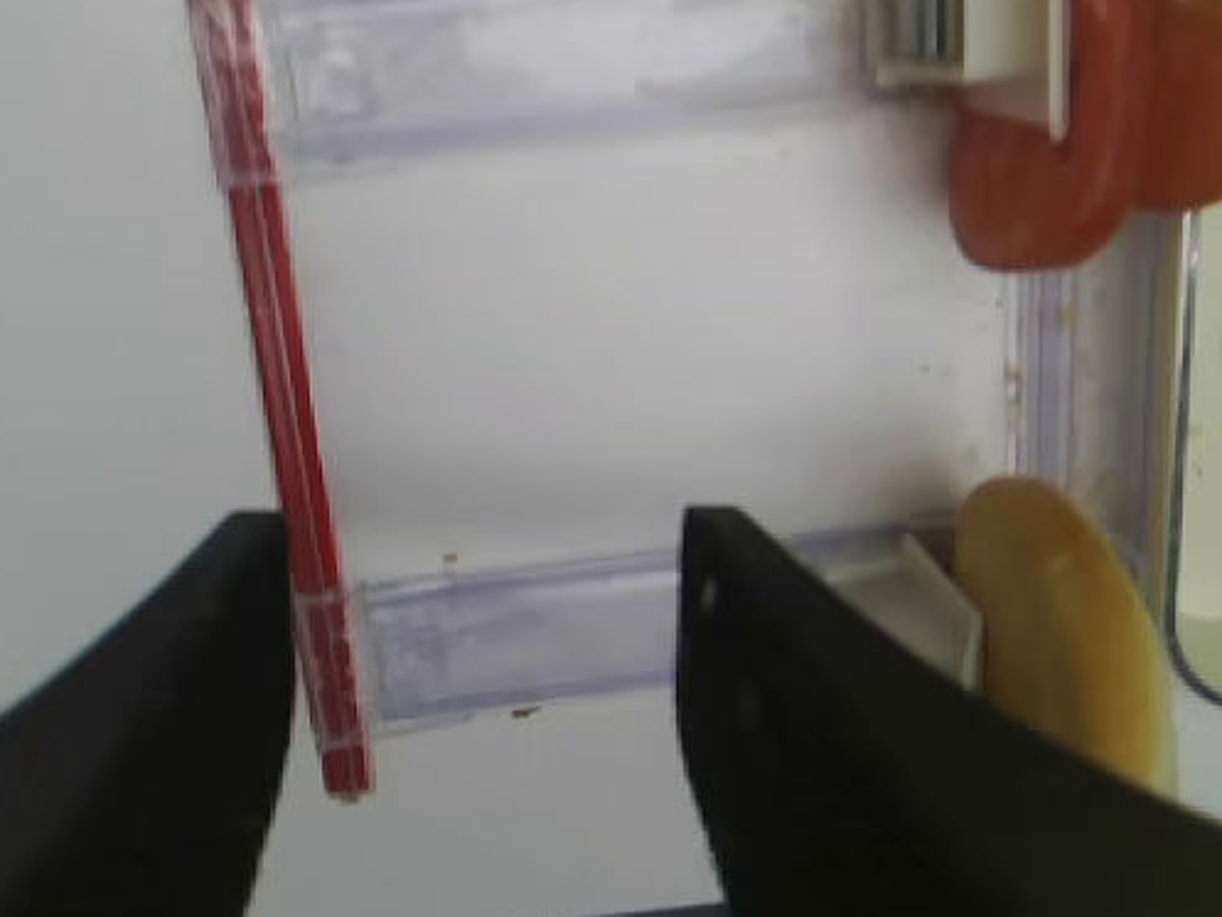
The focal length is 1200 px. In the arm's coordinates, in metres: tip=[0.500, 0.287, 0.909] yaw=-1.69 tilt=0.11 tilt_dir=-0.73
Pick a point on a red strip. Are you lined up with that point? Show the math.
Red strip: at (234, 92)
Where the gripper would land: (437, 262)
Error right in the image ≈ -0.041 m
Error up in the image ≈ 0.036 m
Image right, in the arm's axes = (cos(yaw), sin(yaw)) = (cos(-1.69), sin(-1.69)) = (-0.119, -0.993)
Image up, in the arm's axes = (-sin(yaw), cos(yaw)) = (0.993, -0.119)
Move = error right × image right + error up × image up = -0.041 × (-0.119, -0.993) + 0.036 × (0.993, -0.119) = (0.041, 0.036) m
New position = tip + move = (0.500, 0.287) + (0.041, 0.036) = (0.541, 0.323) m
Distance to move = √(0.041² + 0.036²) = 0.055 m
Lined up (within 0.02 m)? 0.055 ≥ 0.02, so no
